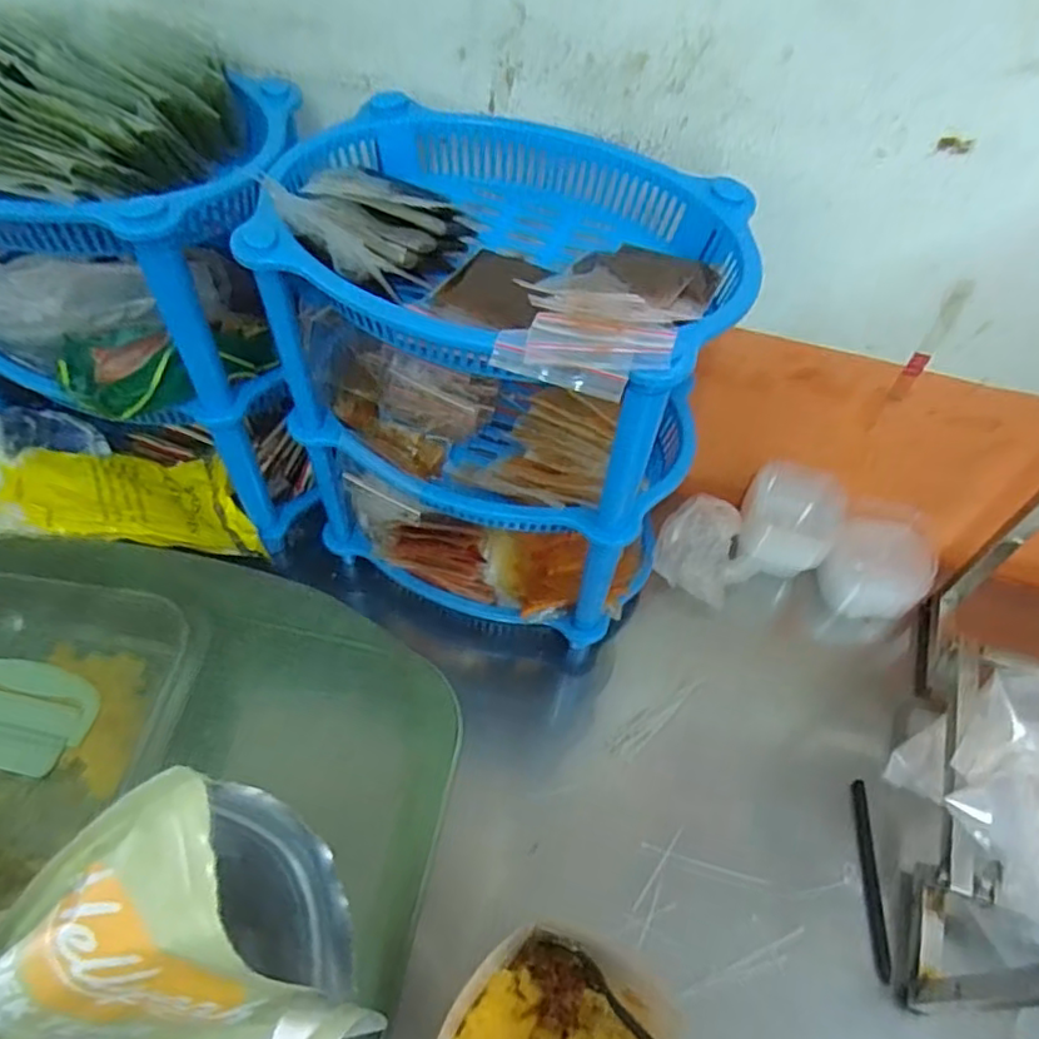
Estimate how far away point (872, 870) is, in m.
0.524
